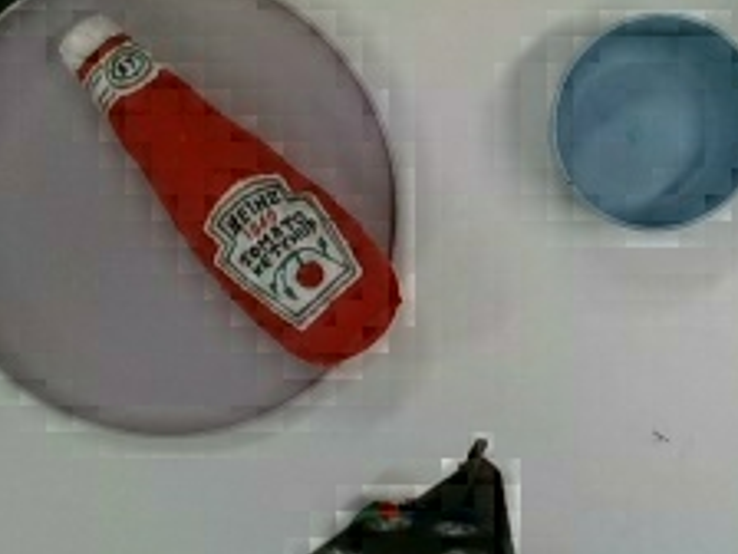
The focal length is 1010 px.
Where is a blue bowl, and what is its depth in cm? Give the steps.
Position in the image: (660, 120)
Endpoints: (660, 14), (660, 225)
Span in pixels = 225 − 14 = 211 px
Physical span ≈ 11.3 cm
Depth = focal length × physical span ÷ span in pixels = 1010 × 11.3 ÷ 211 = 54.1 cm
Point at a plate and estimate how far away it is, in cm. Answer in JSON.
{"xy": [28, 295], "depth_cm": 55.0}
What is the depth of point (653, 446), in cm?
55.5
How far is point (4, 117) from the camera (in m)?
0.55
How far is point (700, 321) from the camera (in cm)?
55.9
